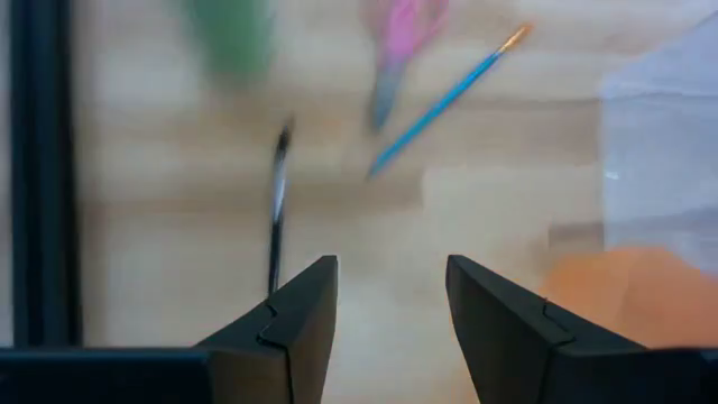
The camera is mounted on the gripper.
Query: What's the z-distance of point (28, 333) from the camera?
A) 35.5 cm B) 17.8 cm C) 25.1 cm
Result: B
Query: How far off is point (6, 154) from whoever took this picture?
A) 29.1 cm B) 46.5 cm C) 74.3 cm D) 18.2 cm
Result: D
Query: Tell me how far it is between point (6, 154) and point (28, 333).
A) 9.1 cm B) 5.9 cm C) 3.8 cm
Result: A
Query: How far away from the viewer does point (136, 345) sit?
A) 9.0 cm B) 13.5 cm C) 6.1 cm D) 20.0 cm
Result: D
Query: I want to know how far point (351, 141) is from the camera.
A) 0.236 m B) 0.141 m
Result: A
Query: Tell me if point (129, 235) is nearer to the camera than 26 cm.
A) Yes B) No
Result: A
